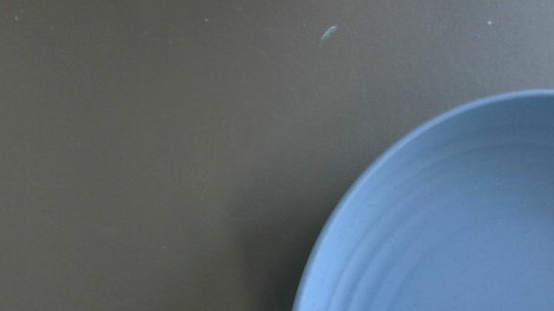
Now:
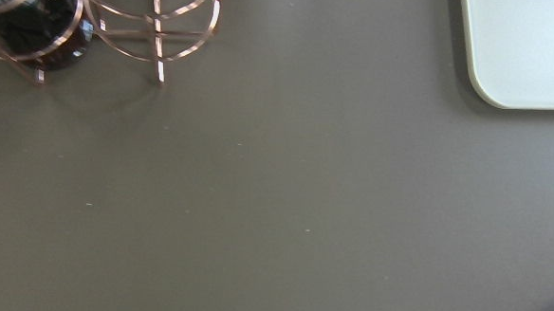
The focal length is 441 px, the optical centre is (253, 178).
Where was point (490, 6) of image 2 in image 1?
out of view
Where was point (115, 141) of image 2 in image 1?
out of view
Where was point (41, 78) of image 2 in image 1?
out of view
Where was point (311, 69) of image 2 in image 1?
out of view
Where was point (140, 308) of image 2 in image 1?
out of view
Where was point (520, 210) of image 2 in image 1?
out of view
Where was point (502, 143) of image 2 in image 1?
out of view
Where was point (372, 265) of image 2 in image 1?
out of view
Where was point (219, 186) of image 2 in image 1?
out of view
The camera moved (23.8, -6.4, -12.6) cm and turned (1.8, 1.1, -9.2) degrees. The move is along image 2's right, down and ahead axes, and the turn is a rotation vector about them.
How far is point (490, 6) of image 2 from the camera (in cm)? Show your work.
Match in image 1: out of view, so can't triangulate
Estimated depth ≈ 40.2 cm
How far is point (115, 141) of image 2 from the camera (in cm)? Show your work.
Match in image 1: out of view, so can't triangulate
Estimated depth ≈ 33.7 cm
